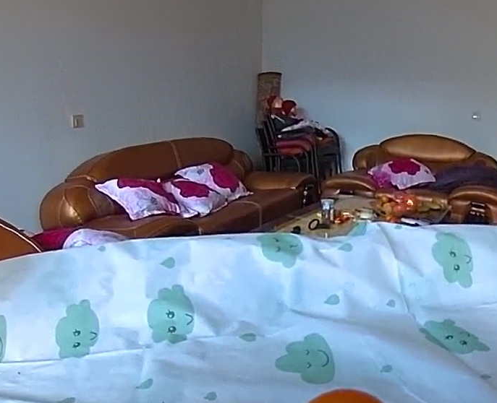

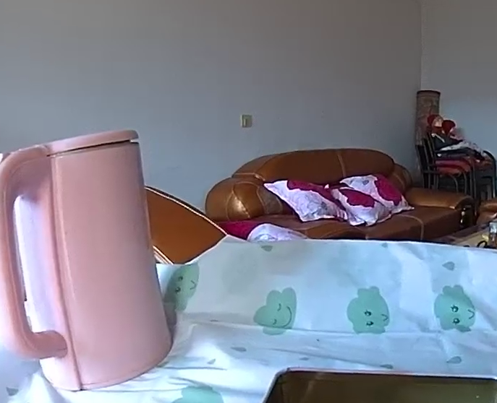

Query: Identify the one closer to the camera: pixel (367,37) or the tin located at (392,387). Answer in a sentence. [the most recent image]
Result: Weighing pixel (367,37) against the tin located at (392,387) for camera distance, the nearer is the tin located at (392,387).
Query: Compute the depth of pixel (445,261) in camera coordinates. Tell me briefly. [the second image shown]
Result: The camera is separated from pixel (445,261) by 0.45 meters.
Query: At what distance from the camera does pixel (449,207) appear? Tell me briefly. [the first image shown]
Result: The range from the camera to pixel (449,207) is 2.83 meters.
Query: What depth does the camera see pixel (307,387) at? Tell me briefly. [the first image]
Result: The depth of pixel (307,387) is 0.27 meters.
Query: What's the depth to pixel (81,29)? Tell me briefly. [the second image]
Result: The camera's distance to pixel (81,29) comes out to 2.28 meters.
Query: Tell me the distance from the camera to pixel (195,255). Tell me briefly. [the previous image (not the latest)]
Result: Pixel (195,255) sits 0.42 meters from the camera.
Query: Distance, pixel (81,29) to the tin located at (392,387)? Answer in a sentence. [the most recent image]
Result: The distance separating pixel (81,29) and the tin located at (392,387) is roughly 2.56 meters.
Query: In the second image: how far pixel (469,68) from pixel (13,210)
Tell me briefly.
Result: Straight-line distance, pixel (469,68) to pixel (13,210): 4.85 meters.
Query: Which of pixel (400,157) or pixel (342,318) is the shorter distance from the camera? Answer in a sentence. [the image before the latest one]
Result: Comparing pixel (400,157) and pixel (342,318), the smaller distance from the camera belongs to pixel (342,318).
